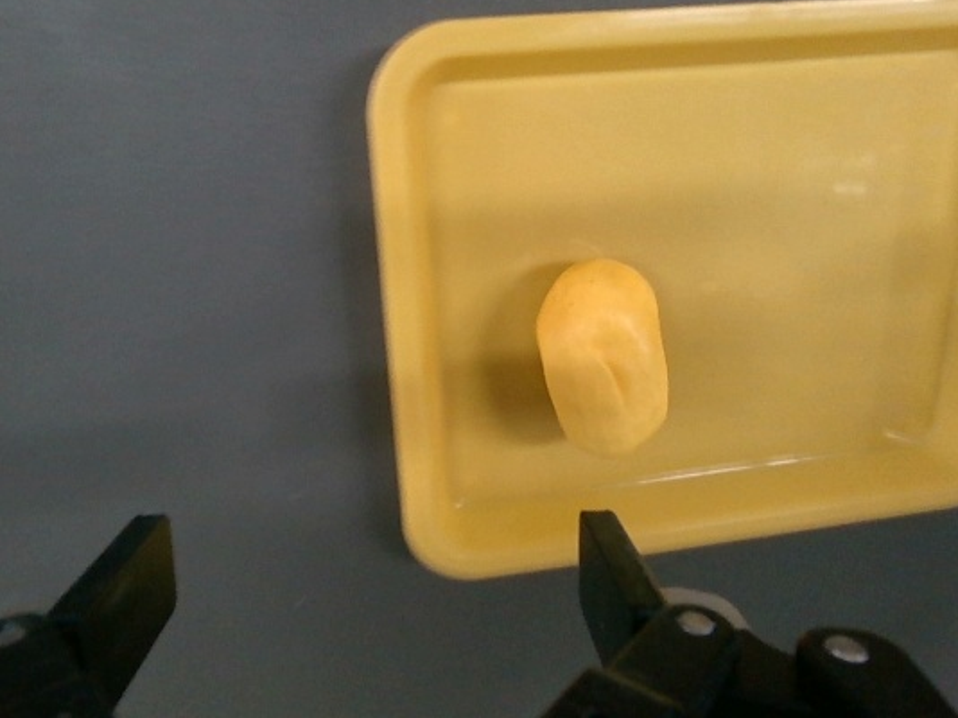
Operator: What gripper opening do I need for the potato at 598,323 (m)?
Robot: approximately 0.051 m
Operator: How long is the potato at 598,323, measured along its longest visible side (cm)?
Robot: approximately 8.8 cm
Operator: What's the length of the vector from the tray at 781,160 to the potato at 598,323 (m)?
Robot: approximately 0.139 m
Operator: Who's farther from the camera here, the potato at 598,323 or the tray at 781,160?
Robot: the tray
